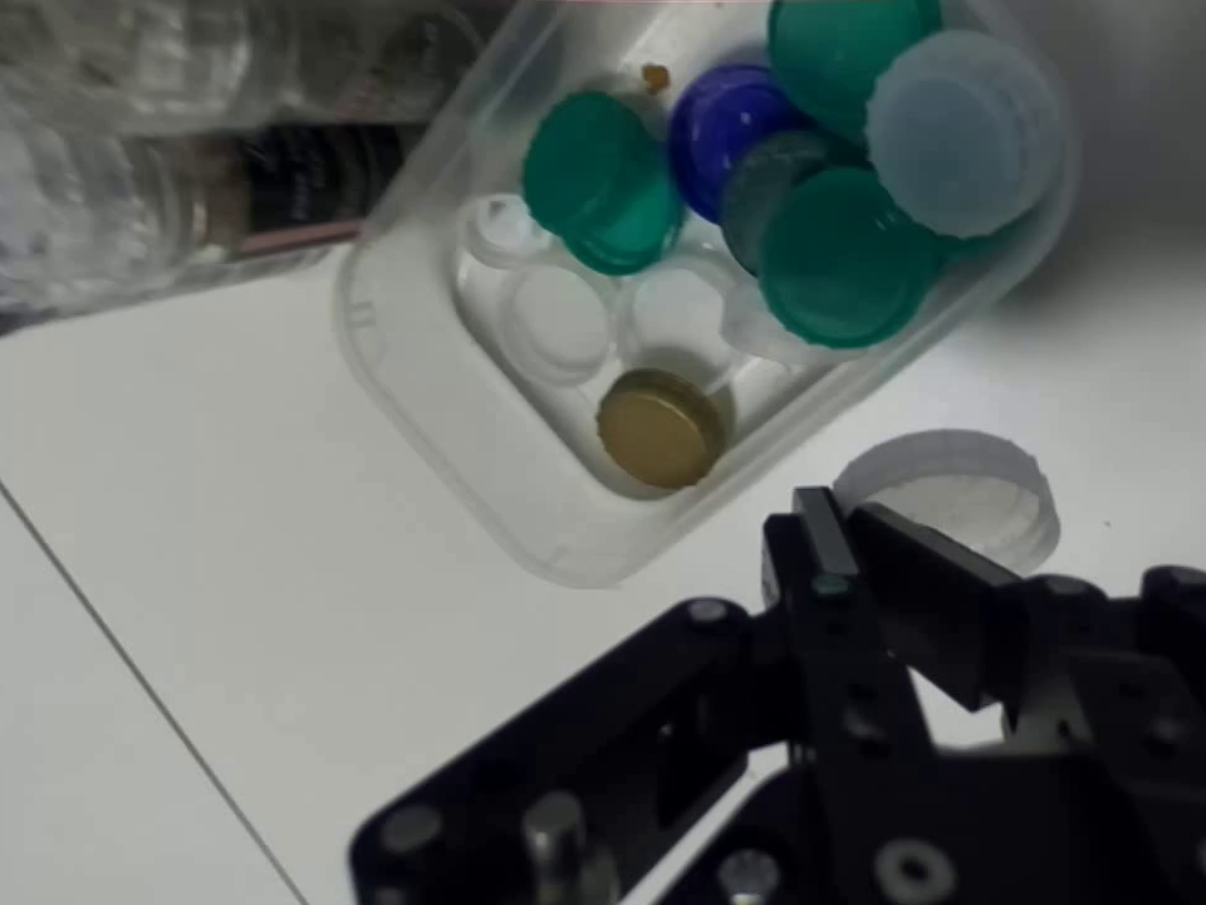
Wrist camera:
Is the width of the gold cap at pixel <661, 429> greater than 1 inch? Yes.
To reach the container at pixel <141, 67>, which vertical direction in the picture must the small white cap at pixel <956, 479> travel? Up.
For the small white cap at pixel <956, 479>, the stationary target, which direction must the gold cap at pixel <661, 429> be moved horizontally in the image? Right.
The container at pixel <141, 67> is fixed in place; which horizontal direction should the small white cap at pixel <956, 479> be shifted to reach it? Left.
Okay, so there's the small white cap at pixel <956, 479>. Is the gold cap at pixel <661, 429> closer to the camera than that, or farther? Farther.
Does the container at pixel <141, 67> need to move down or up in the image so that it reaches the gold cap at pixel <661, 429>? Down.
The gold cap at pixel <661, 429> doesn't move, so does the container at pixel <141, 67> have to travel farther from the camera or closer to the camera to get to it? Farther.
